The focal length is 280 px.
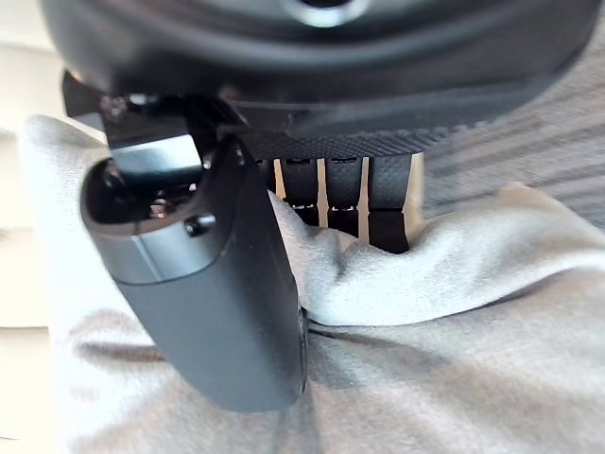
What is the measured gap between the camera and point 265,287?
6.3cm

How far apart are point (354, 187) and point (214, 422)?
97 millimetres

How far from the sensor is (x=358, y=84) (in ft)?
0.15

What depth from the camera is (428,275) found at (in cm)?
9.3

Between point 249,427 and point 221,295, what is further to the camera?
point 249,427

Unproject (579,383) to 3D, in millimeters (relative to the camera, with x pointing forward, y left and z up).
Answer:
(94, -91, -50)

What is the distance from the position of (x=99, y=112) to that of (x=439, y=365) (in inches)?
4.20

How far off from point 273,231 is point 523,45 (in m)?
0.06

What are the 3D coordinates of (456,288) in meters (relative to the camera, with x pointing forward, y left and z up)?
(0.092, -0.047, -0.018)

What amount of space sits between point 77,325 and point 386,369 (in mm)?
112

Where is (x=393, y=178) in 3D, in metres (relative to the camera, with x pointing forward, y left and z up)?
(0.103, -0.031, 0.020)

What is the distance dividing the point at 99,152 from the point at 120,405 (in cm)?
8.7

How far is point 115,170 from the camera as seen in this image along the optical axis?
51mm

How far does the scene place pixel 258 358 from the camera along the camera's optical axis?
0.07m

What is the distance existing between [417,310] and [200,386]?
6.8 centimetres

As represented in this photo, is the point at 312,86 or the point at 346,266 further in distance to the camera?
the point at 346,266

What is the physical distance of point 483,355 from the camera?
92 mm

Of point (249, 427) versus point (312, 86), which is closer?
point (312, 86)

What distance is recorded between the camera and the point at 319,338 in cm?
10.1

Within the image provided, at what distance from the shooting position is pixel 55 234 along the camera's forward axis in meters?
0.10

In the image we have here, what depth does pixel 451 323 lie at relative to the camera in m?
0.09
